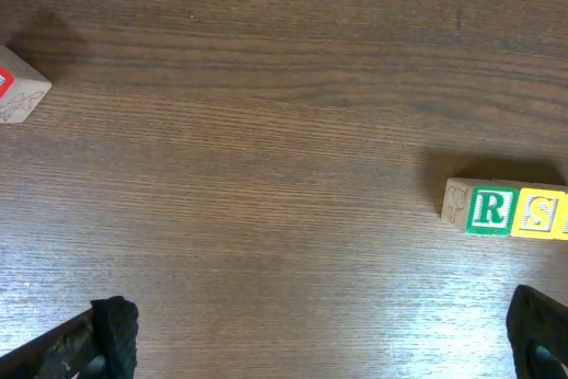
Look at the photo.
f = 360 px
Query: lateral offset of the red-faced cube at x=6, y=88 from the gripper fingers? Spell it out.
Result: left fifteen centimetres
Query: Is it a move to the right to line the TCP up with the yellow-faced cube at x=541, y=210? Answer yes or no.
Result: yes
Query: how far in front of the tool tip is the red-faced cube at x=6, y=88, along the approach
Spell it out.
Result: ten centimetres
